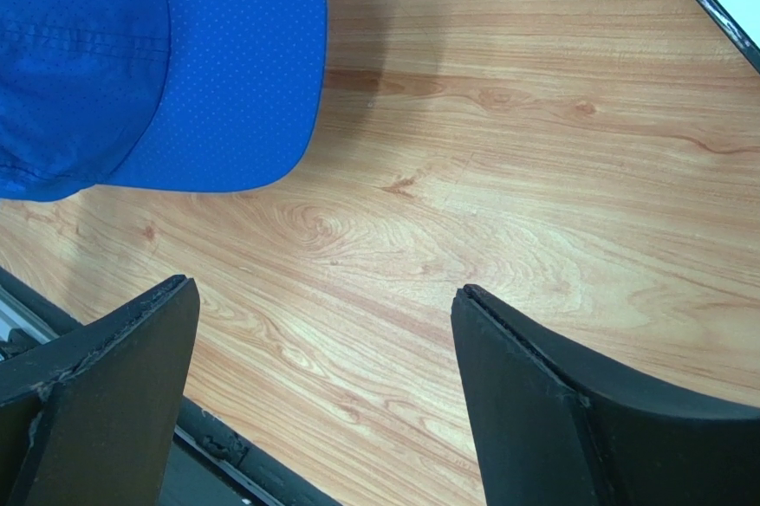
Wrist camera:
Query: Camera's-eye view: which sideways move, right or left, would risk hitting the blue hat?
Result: left
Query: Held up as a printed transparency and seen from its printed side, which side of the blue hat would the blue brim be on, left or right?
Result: right
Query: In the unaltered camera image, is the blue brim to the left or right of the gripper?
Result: left
